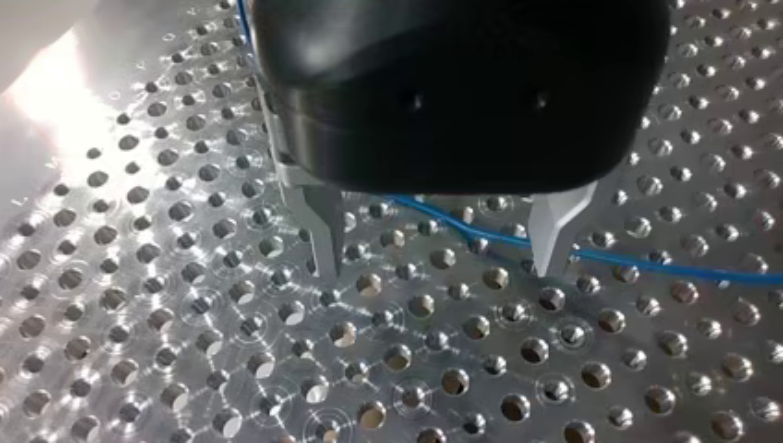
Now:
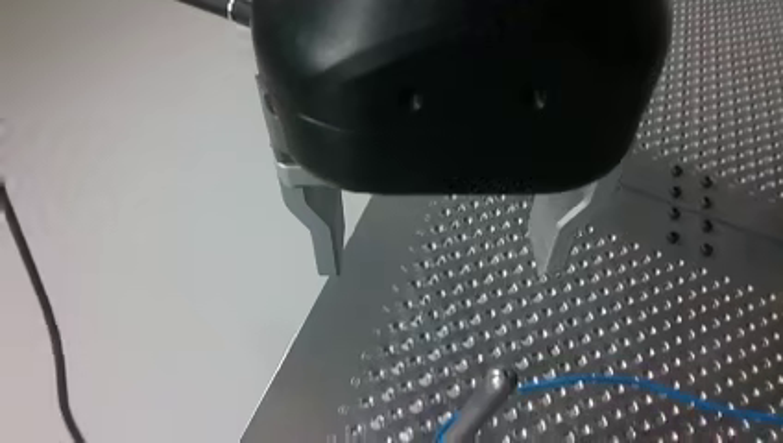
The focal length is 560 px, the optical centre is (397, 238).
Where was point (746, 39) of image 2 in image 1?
out of view
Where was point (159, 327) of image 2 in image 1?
out of view
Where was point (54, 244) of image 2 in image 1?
out of view
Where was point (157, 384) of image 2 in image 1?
out of view
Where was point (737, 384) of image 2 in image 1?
out of view
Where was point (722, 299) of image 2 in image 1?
out of view
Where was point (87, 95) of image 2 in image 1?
out of view
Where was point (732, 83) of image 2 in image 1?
out of view
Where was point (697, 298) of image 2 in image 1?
out of view
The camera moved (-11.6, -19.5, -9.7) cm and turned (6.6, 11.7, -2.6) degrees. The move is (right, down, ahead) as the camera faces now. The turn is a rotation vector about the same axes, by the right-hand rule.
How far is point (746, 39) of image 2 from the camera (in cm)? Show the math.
Same point in image 1: out of view, so can't triangulate
Depth by eye ≈ 73.7 cm
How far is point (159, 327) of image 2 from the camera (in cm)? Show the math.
Same point in image 1: out of view, so can't triangulate
Depth by eye ≈ 37.4 cm
